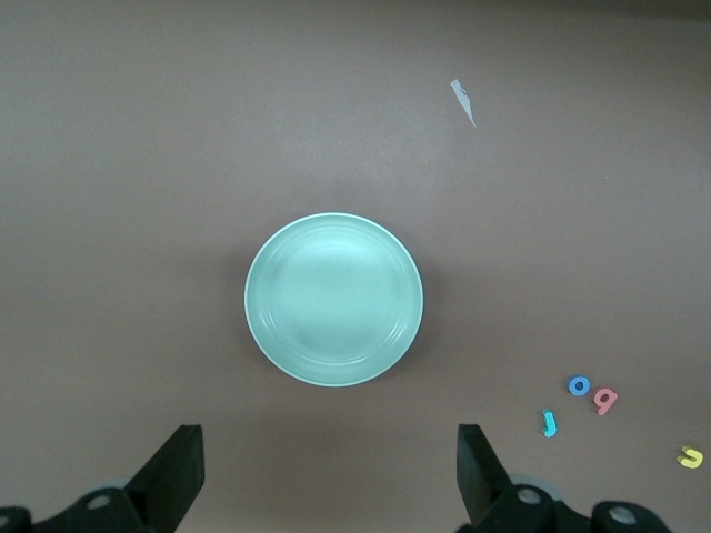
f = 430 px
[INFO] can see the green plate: YES.
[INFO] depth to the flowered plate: Flowered plate not visible.
